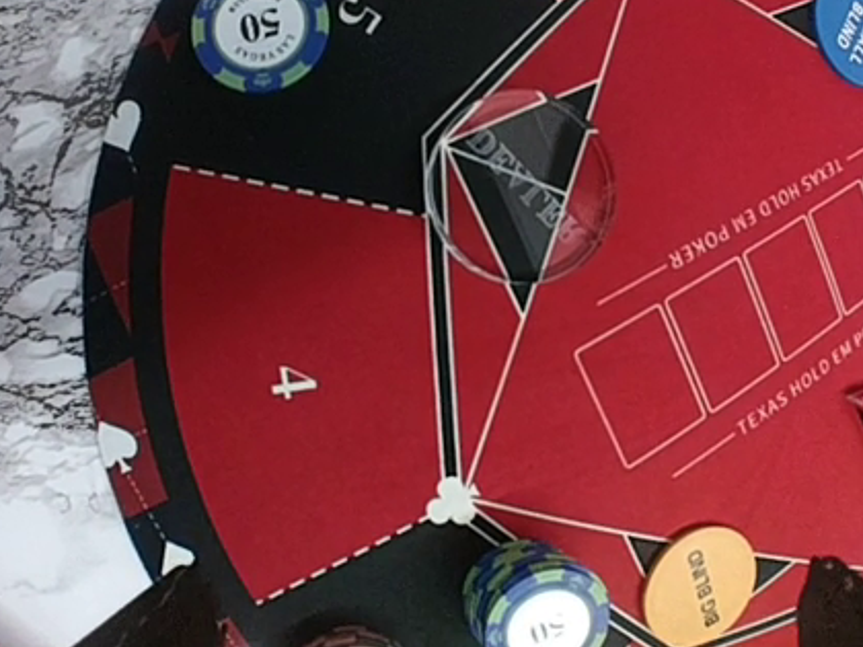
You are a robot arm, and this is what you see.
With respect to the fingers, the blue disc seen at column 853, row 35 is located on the right.
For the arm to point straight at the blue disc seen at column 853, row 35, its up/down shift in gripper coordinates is 61 millimetres up.
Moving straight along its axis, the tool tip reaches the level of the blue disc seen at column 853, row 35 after 215 millimetres.
